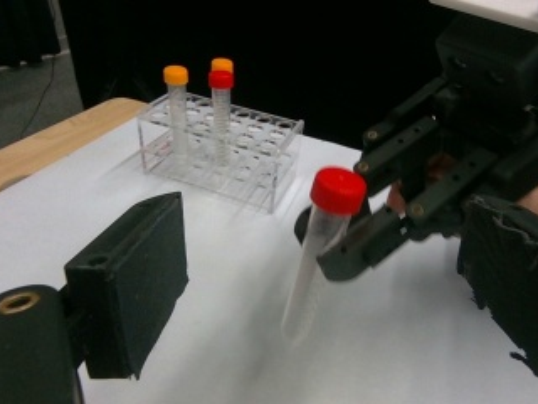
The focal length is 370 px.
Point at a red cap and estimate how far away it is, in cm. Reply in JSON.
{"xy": [340, 184], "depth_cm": 14.4}
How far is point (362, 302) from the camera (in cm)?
30.4
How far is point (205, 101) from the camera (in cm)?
41.3
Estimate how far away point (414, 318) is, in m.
0.30
